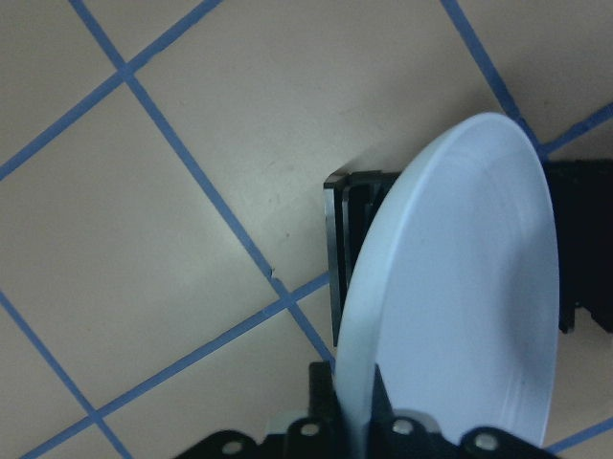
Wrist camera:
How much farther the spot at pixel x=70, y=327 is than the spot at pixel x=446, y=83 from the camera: 82 mm.
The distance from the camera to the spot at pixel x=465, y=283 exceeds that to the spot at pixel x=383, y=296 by 79 mm.
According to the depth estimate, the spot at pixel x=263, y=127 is 355 mm from the camera.
